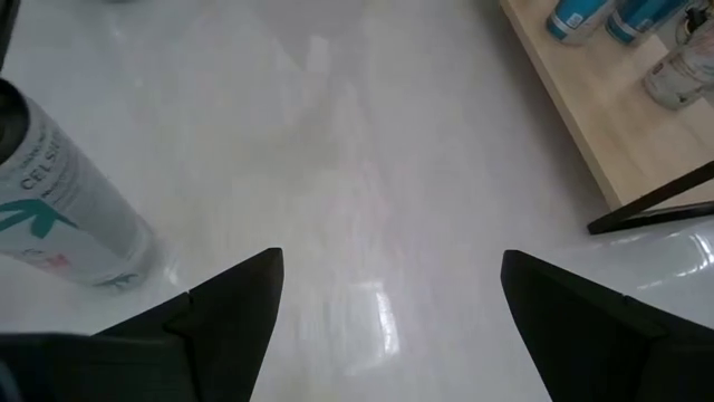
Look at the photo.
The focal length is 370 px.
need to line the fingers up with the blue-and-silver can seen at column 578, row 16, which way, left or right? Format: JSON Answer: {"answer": "right"}
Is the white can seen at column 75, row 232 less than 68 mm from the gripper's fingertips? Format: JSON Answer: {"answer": false}
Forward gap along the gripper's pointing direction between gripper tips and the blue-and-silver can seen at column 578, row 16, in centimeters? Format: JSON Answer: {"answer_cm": 33.4}
